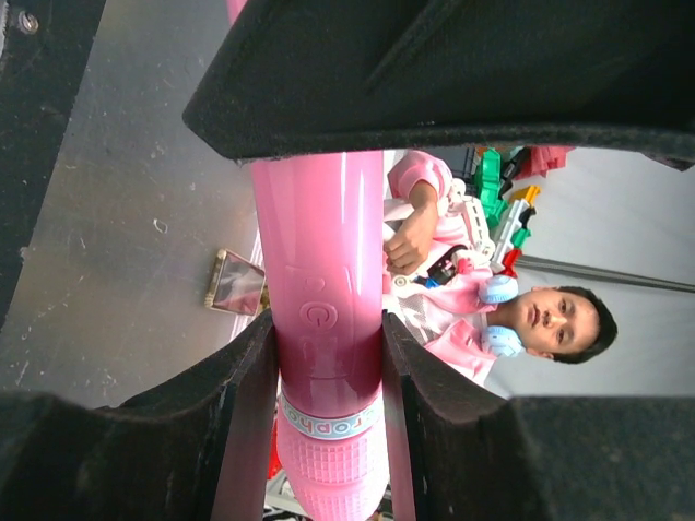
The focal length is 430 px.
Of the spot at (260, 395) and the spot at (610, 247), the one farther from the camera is the spot at (610, 247).
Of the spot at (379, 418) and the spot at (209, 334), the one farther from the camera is the spot at (209, 334).
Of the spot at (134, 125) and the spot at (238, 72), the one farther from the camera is the spot at (134, 125).
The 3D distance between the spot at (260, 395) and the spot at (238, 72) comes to 7.1 centimeters.
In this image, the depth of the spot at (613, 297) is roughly 245.5 centimeters.
